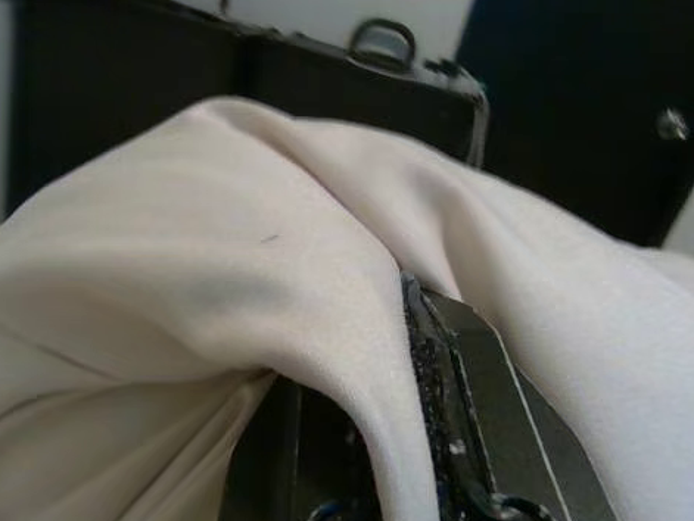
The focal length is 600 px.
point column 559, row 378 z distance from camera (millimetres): 79
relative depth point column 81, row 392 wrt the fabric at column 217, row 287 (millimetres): 29
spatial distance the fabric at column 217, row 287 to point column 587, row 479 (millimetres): 47
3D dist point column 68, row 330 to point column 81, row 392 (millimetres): 14
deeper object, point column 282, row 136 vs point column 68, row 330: point column 282, row 136
